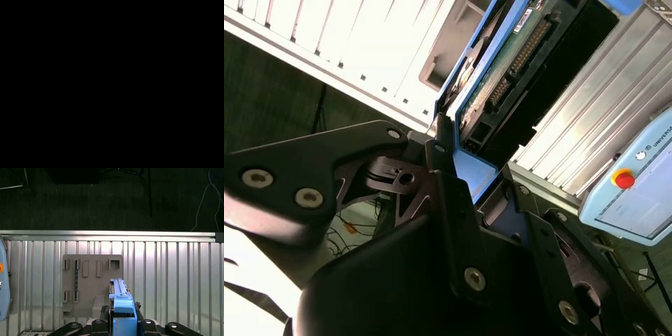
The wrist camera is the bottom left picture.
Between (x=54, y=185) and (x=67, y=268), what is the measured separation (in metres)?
1.188

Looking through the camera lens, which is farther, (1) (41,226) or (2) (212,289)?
(1) (41,226)

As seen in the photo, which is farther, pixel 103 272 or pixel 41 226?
pixel 41 226

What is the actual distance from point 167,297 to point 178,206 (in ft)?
3.729

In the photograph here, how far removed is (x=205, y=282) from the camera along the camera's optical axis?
492 mm

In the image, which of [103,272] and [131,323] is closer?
[131,323]

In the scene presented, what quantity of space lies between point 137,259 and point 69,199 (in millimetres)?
1102

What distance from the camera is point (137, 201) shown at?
1323mm

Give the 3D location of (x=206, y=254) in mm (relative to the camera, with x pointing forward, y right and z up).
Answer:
(497, 342, -2)

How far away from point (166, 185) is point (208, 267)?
112.2 centimetres

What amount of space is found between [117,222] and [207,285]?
0.968m

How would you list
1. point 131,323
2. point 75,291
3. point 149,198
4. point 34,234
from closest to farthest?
point 131,323 < point 75,291 < point 34,234 < point 149,198

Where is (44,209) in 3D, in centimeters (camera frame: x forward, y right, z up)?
(130.9, -63.7, 42.4)

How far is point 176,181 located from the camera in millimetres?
1345

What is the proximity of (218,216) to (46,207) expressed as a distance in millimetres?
1672

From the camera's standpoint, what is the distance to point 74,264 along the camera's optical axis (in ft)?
1.524

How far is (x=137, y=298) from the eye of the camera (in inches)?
19.13

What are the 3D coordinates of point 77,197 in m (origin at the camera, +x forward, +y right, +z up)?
(1.320, -0.329, 0.540)

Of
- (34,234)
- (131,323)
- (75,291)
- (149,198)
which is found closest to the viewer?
(131,323)

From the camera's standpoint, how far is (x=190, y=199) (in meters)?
1.342

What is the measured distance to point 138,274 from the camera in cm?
48.9

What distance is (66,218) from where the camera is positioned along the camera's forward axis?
1.309m

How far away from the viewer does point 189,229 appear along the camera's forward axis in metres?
1.330
